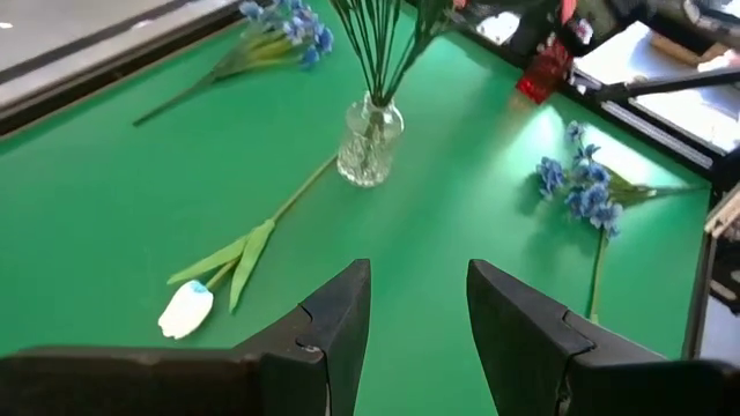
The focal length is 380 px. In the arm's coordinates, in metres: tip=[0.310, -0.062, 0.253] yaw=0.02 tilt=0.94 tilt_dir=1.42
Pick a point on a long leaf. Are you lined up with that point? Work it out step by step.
Long leaf: pixel (229, 252)
Spot straight below the gripper: (316, 393)
Error right in the image ≈ -0.096 m
Error up in the image ≈ 0.122 m
Image right, in the arm's axes = (cos(yaw), sin(yaw)) = (cos(0.02), sin(0.02)) = (1.000, 0.020)
Image up, in the arm's axes = (-sin(yaw), cos(yaw)) = (-0.020, 1.000)
Move = error right × image right + error up × image up = -0.096 × (1.000, 0.020) + 0.122 × (-0.020, 1.000) = (-0.098, 0.120) m
Target = tip + move = (0.310, -0.062) + (-0.098, 0.120) = (0.212, 0.058) m
Length of the move = √((-0.098)² + 0.120²) = 0.155 m
Lined up (within 0.02 m)? 0.155 ≥ 0.02, so no
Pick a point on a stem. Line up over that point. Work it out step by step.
Stem: pixel (327, 163)
Spot straight below the gripper: (316, 393)
Error right in the image ≈ -0.008 m (measured parallel to the ground, though from here the point appears right of the landing spot)
Error up in the image ≈ 0.252 m
Image right, in the arm's axes = (cos(yaw), sin(yaw)) = (cos(0.02), sin(0.02)) = (1.000, 0.020)
Image up, in the arm's axes = (-sin(yaw), cos(yaw)) = (-0.020, 1.000)
Move = error right × image right + error up × image up = -0.008 × (1.000, 0.020) + 0.252 × (-0.020, 1.000) = (-0.013, 0.252) m
Target = tip + move = (0.310, -0.062) + (-0.013, 0.252) = (0.297, 0.190) m
Length of the move = √((-0.013)² + 0.252²) = 0.252 m
Already lined up (within 0.02 m)? 0.252 ≥ 0.02, so no
